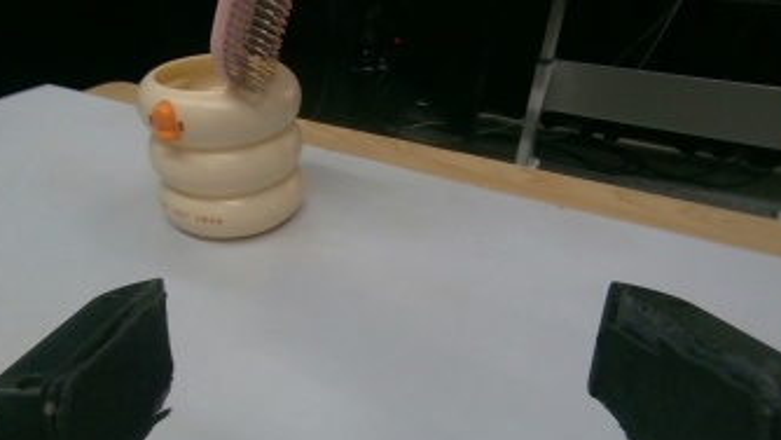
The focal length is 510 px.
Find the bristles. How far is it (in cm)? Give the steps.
Location: (258, 36)
Edges: (211, 30), (279, 47)
Span in the image = √((279 − 211)² + (47 − 30)²) = 70 px
Actual span ≈ 3.7 cm
Depth = focal length × actual span / span in the image = 510 × 3.7 / 70 = 27.0 cm
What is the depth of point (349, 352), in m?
0.261
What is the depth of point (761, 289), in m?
0.294
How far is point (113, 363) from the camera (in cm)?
7.2
